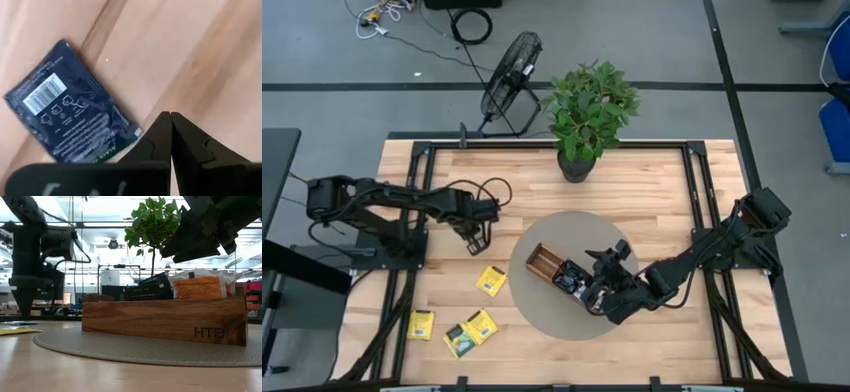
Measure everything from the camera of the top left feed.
| width of the dark navy tea sachet near x=69, y=108 in scene | 0.07 meters. |
